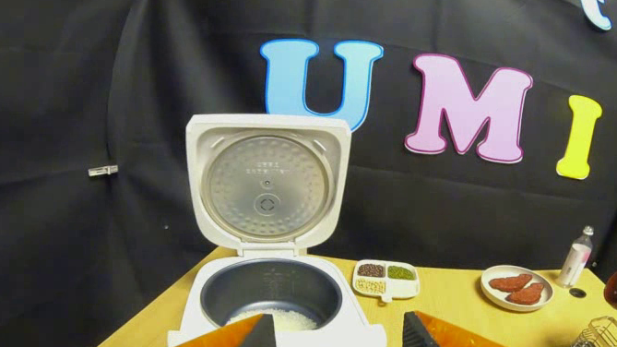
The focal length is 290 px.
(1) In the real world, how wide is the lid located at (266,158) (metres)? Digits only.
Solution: 0.240
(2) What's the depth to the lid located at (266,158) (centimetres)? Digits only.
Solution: 42.4
